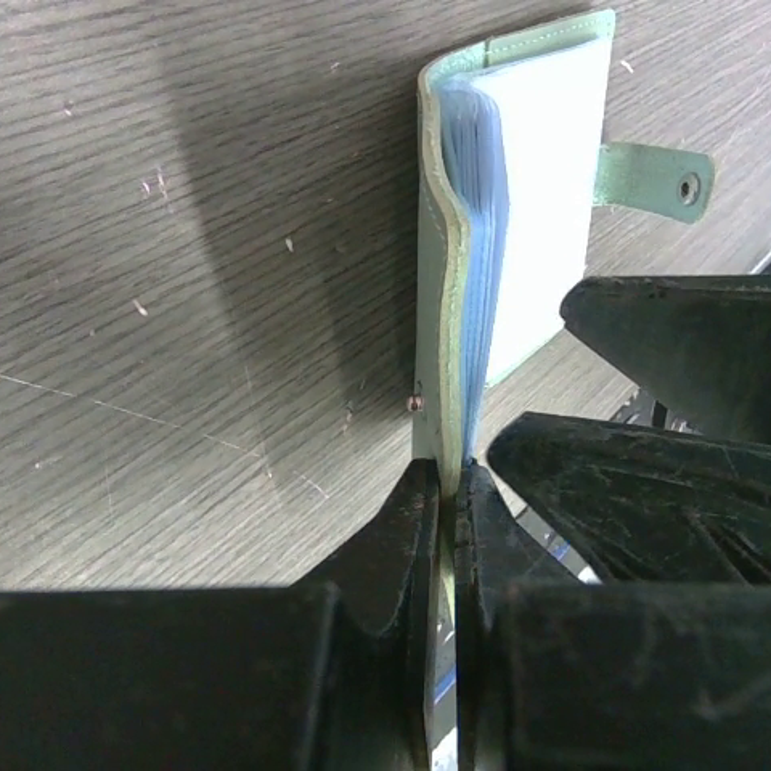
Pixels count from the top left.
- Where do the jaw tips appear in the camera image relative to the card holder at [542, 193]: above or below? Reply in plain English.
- The jaw tips appear below the card holder at [542, 193] in the camera image.
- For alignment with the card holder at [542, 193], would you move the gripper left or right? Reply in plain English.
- The card holder at [542, 193]? right.
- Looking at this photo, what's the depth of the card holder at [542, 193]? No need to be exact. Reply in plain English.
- The card holder at [542, 193] sits about 21 cm away.
